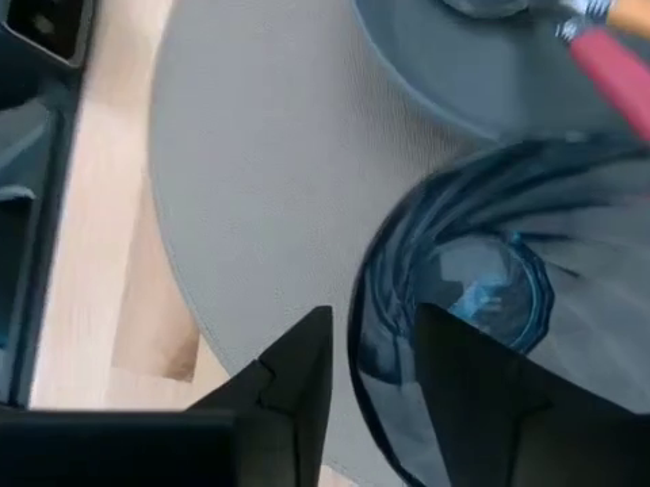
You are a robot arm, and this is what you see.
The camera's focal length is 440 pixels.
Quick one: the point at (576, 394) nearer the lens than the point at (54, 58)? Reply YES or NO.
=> YES.
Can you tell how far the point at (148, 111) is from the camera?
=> 9.3 inches.
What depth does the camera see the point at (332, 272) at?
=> 8.4 inches.
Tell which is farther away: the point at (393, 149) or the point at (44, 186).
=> The point at (44, 186).
